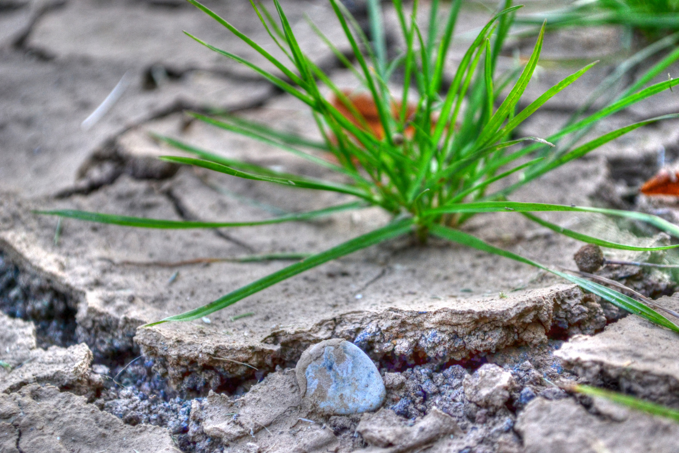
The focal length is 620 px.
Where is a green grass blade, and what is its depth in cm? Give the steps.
Pixel: (193, 223)
Endpoints: (36, 212), (364, 204)
Apparent size = sqrt((364 - 36)**2 + (212 - 204)**2) = 328 px
True size ~ 11.7 cm
Distance = focal length * true size / apparent size = 620 * 11.7 / 328 = 22.1 cm
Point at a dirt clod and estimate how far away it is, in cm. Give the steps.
Pixel: (489, 386)
Endpoints: (464, 390), (513, 383)
Apparent size = sqrt((513 - 464)**2 + (390 - 383)**2) = 49 px
True size ~ 1.4 cm
Distance = focal length * true size / apparent size = 620 * 1.4 / 49 = 17.7 cm
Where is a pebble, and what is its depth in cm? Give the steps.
Pixel: (339, 379)
Endpoints: (299, 360), (384, 400)
Apparent size = sqrt((384 - 299)**2 + (400 - 360)**2) = 94 px
True size ~ 2.8 cm
Distance = focal length * true size / apparent size = 620 * 2.8 / 94 = 18.5 cm
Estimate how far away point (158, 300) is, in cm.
22.4
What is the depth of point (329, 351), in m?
0.188
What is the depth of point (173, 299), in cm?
22.5
